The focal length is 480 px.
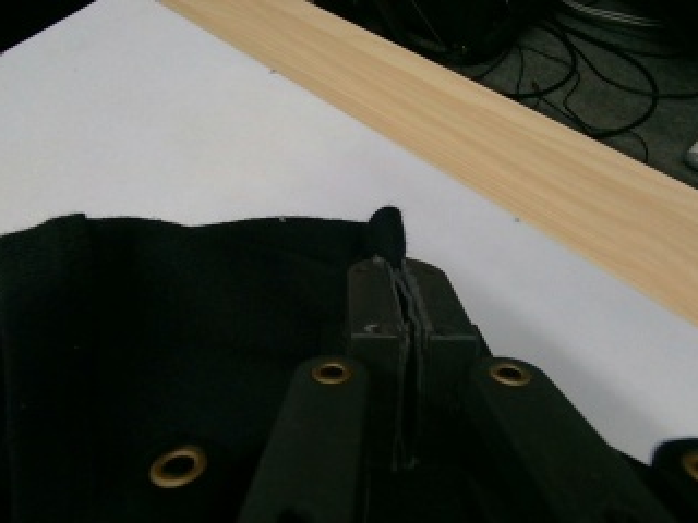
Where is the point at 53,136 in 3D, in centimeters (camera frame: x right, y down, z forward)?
(-20.4, -8.6, 32.3)

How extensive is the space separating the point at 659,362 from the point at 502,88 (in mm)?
1251

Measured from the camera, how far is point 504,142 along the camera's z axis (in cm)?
30.6

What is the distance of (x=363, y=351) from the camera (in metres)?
0.080

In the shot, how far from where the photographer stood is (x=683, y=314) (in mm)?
235

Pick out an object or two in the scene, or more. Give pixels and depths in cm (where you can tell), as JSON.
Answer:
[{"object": "wooden strip", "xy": [557, 153], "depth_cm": 29.7}, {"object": "cloth", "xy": [153, 336]}]

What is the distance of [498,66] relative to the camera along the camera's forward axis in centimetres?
135.2

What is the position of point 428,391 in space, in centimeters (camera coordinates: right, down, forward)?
(1.3, 2.2, 8.0)

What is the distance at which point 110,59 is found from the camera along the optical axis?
14.32 inches

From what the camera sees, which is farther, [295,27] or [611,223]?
[295,27]

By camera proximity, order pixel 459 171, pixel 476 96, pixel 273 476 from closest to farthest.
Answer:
pixel 273 476 < pixel 459 171 < pixel 476 96

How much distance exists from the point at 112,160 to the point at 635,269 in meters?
0.316

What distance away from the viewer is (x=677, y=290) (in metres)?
0.242

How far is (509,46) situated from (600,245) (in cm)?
132.4

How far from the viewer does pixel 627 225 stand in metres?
0.265

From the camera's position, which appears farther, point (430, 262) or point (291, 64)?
point (291, 64)

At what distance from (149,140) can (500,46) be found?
1295mm

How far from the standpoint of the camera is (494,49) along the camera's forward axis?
1.344 meters
